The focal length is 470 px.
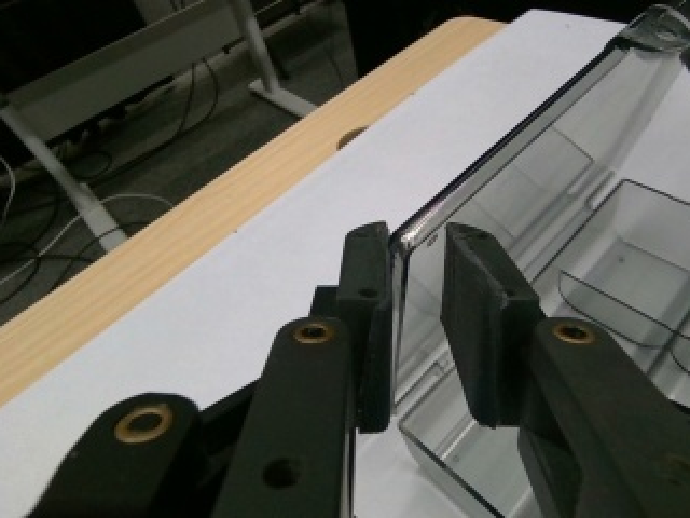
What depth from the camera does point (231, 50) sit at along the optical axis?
2.078m

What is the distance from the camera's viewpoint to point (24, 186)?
1684mm

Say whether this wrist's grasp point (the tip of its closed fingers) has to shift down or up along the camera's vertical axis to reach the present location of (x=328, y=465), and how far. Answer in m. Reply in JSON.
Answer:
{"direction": "down", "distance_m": 0.020}

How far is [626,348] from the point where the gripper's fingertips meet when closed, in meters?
0.178

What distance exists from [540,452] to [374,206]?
0.274m

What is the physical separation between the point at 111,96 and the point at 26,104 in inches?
8.19

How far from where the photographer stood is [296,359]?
0.069 m

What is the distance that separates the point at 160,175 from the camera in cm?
157.2

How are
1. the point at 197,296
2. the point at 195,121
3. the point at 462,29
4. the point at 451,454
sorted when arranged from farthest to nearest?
the point at 195,121
the point at 462,29
the point at 197,296
the point at 451,454

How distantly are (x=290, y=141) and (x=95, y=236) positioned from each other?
1159mm

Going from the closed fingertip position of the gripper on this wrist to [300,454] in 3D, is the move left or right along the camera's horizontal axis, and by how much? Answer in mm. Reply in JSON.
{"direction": "left", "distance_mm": 24}

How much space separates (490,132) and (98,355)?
319mm

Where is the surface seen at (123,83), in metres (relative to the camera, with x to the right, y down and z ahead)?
(-0.643, -0.516, 1.425)

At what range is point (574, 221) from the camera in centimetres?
23.7

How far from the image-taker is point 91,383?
0.965 ft

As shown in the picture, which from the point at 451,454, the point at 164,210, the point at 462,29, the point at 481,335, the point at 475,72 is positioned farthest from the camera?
the point at 164,210

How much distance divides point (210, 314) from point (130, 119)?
1800mm

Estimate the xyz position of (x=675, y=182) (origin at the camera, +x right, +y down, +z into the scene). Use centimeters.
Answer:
(21.7, -5.0, 28.8)

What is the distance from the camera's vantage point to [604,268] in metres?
0.260

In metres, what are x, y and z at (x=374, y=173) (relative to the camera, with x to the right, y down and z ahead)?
(0.023, -0.066, 0.361)

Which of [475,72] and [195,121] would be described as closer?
[475,72]

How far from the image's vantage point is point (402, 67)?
19.69 inches

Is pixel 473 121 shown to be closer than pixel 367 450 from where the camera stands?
No

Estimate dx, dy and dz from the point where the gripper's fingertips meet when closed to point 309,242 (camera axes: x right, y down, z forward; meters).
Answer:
(-0.043, -0.013, 0.219)

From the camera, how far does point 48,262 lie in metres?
1.398

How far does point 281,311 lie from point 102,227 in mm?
1316

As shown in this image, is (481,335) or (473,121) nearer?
(481,335)
